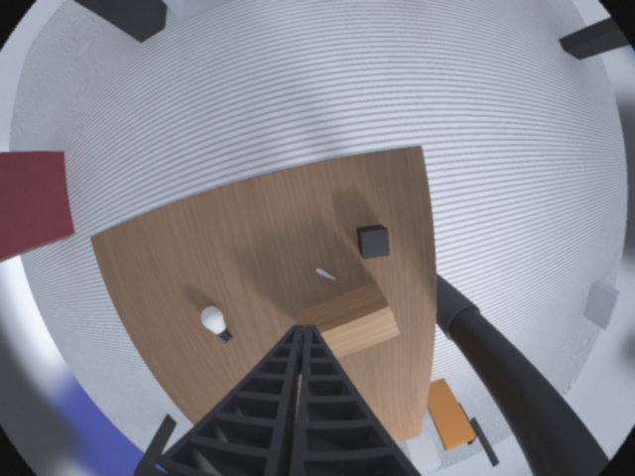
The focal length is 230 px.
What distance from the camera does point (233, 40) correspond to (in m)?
0.879

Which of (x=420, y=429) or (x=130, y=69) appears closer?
(x=420, y=429)

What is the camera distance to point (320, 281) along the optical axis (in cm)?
37.3

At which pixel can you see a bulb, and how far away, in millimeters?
[216, 323], 357 millimeters

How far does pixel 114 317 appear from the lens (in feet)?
4.265

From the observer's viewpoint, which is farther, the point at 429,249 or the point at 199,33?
the point at 199,33

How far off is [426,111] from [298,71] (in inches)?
27.03

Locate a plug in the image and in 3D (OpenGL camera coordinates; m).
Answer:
[323, 274], at (0.010, -0.057, -0.358)

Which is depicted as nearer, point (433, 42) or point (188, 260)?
point (188, 260)

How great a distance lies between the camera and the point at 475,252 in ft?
3.739

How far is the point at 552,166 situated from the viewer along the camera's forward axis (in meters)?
0.989

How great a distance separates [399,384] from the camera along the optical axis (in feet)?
1.423

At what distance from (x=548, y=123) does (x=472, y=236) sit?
1192 millimetres

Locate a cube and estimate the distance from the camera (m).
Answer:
(373,241), 0.317 m

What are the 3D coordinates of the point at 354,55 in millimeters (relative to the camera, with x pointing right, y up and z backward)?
(193, 948, -909)

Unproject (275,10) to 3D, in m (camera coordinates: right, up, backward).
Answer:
(-0.242, 1.306, -0.831)

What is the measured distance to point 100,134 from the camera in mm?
975

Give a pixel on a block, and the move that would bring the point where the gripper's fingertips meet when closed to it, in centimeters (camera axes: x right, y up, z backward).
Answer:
[352, 319], offset (5.6, -5.6, -17.0)

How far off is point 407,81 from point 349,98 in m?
0.340

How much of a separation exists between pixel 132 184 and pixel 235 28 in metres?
1.123

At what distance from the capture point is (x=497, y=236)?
1.116m
